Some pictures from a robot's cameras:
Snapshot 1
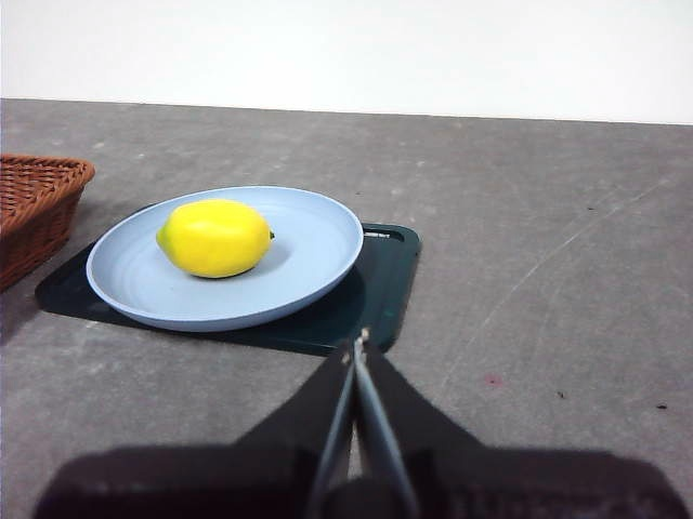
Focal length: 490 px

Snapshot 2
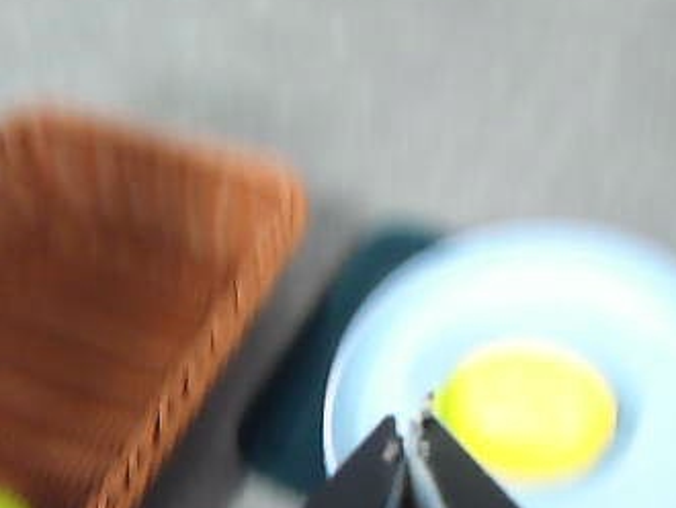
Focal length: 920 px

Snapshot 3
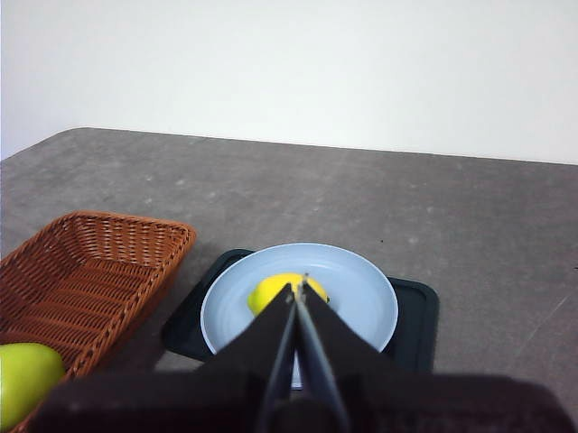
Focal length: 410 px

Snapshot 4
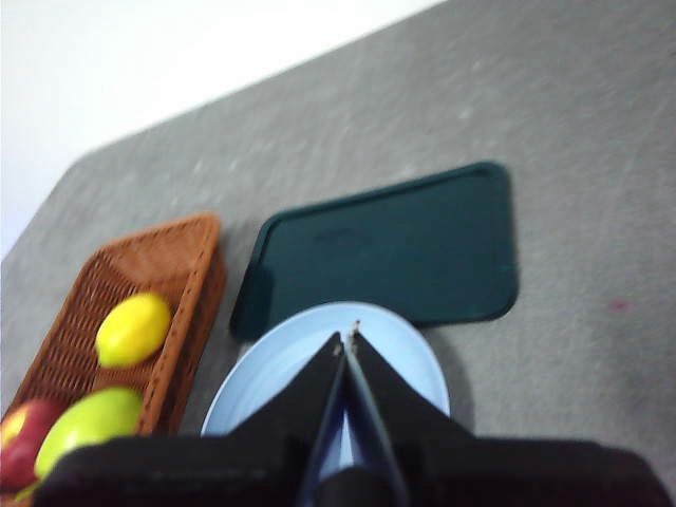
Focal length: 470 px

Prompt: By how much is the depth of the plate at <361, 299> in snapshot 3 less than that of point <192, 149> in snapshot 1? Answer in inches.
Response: 7.5 inches

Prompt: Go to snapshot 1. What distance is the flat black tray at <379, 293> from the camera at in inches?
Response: Approximately 13.8 inches

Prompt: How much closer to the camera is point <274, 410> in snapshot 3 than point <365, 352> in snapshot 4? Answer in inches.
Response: 1.7 inches

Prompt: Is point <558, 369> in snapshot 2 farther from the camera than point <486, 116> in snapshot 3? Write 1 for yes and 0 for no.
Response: 0

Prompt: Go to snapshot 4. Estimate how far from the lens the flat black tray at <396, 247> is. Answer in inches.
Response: Approximately 16.5 inches

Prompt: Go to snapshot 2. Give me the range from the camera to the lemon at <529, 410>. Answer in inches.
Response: Approximately 14.5 inches

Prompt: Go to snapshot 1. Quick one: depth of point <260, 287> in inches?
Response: Approximately 14.0 inches

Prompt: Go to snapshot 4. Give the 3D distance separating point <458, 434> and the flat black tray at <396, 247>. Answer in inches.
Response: Approximately 13.5 inches

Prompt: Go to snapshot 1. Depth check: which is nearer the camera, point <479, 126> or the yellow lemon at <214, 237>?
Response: The yellow lemon at <214, 237>

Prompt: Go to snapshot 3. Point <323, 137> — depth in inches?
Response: Approximately 31.5 inches

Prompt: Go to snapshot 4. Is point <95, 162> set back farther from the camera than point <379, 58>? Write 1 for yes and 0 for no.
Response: 1

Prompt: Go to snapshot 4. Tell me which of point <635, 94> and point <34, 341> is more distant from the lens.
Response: Point <34, 341>

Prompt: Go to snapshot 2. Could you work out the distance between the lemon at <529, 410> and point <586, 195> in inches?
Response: Approximately 7.1 inches

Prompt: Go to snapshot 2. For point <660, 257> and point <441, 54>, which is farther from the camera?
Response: Point <441, 54>

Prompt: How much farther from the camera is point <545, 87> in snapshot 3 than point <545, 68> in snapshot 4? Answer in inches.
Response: 6.2 inches

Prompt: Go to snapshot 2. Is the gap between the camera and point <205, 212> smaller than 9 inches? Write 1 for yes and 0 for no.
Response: 0

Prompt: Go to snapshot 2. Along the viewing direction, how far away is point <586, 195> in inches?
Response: Approximately 20.0 inches

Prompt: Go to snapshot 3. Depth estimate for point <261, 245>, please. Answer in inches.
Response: Approximately 21.5 inches

